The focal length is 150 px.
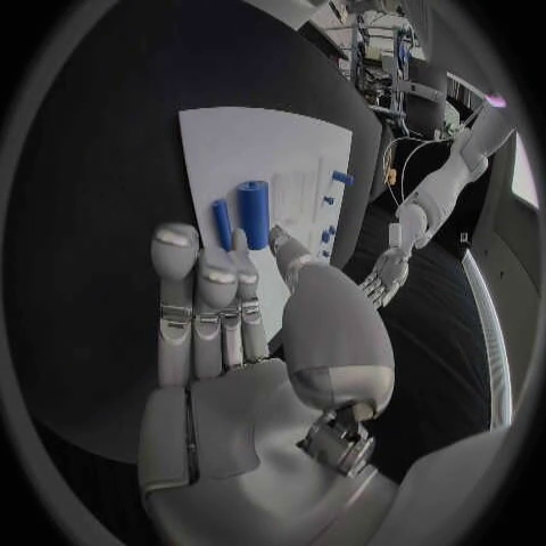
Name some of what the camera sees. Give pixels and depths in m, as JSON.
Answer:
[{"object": "board", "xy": [267, 142], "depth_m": 0.162}]

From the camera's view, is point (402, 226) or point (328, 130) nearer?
point (328, 130)

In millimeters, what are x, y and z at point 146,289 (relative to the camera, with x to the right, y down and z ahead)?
(-129, 15, 128)

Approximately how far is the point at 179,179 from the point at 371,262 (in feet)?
5.248

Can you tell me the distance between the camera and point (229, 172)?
5.75 inches

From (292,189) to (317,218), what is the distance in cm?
11.2

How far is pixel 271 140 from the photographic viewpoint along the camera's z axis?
163 millimetres

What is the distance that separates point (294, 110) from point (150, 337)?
0.305 m

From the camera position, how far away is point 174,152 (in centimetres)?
10.2

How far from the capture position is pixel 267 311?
30.9cm

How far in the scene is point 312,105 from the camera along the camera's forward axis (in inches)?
7.16

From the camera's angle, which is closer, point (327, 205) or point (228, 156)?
point (228, 156)

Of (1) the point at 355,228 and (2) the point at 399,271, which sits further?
(1) the point at 355,228

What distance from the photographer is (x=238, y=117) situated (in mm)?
124

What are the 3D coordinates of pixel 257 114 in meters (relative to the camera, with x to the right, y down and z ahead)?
(-0.013, -0.141, 0.135)

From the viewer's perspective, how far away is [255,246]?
0.180 meters

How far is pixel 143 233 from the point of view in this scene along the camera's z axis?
0.361 feet

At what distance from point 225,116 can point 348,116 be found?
0.321 m
